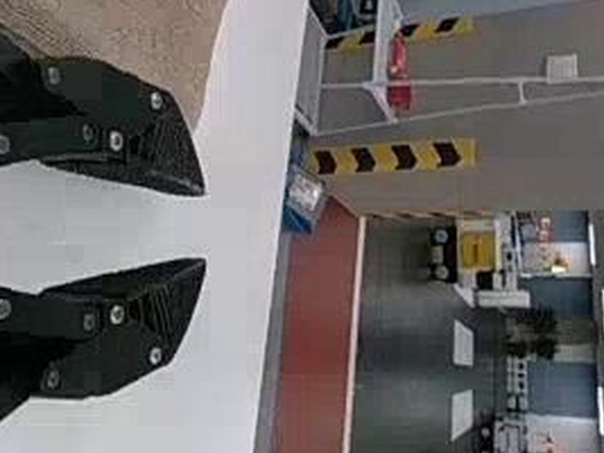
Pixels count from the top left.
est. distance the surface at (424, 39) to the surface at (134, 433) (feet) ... 7
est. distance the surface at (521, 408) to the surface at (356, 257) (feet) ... 37
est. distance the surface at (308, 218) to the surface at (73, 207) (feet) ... 6
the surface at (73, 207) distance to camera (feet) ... 1
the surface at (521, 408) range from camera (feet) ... 40
